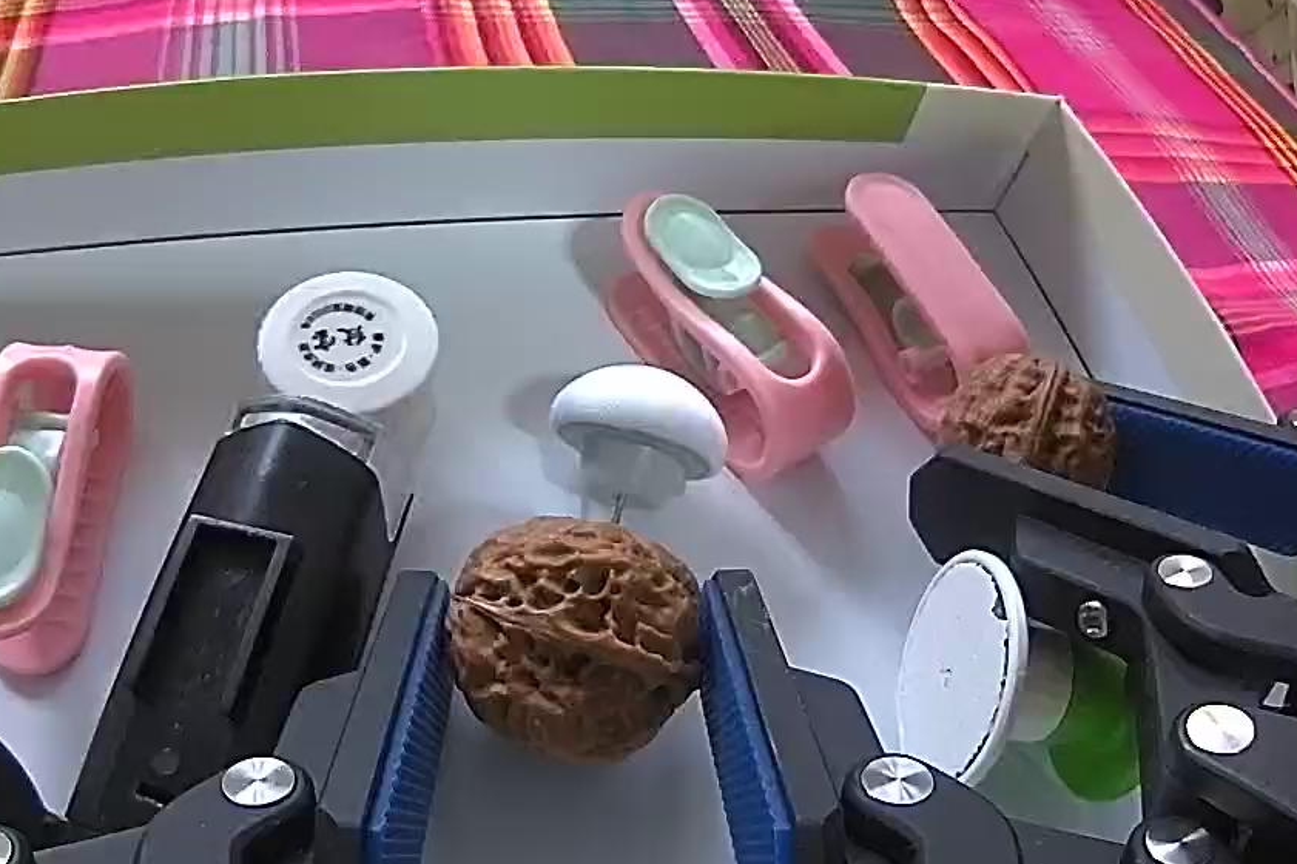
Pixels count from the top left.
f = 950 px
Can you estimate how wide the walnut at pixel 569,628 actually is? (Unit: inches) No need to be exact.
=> 1 inch.
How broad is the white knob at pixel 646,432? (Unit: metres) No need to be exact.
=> 0.02 metres.
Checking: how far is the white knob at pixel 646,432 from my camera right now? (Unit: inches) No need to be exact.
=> 5 inches.
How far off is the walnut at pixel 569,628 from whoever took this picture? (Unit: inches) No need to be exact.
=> 4 inches.
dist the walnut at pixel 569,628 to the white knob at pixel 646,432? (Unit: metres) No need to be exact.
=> 0.04 metres.
